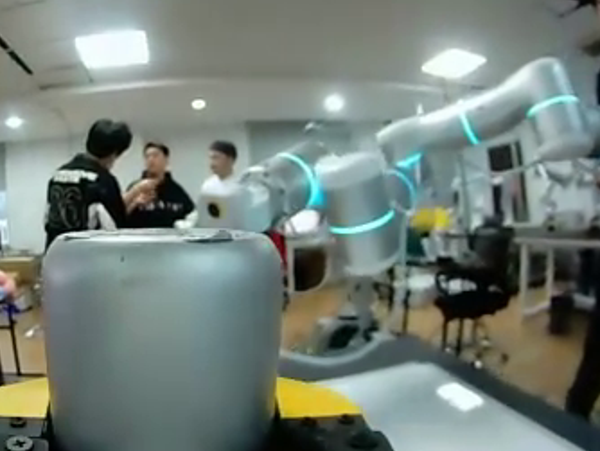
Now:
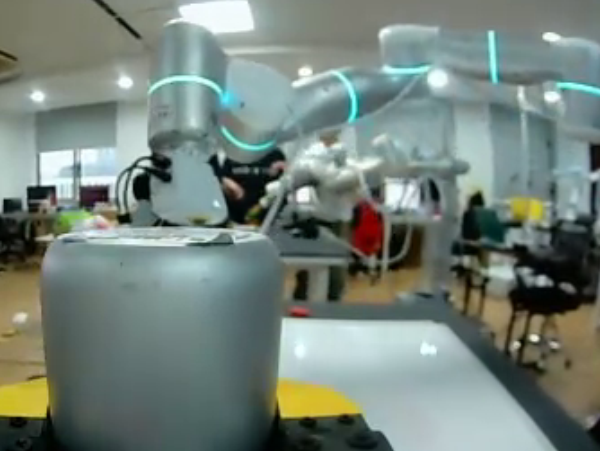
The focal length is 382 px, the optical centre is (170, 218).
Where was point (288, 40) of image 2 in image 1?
[182, 73]
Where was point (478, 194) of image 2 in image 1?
hidden
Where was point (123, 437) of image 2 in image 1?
moved
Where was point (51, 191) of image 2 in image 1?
out of view
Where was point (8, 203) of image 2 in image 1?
out of view
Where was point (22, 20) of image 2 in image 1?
out of view
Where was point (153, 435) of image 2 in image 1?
moved
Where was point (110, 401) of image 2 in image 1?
moved
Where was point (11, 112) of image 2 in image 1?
out of view
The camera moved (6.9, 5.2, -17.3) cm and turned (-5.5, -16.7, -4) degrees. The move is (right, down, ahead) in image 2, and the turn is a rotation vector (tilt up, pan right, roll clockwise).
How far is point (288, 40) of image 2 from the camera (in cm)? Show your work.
Match in image 1: (182, 73)
Lens distortion: too large to triangulate
Depth by eye ~ 357.7 cm
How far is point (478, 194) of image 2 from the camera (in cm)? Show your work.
Match in image 1: hidden, so can't triangulate
Depth by eye ~ 342.5 cm
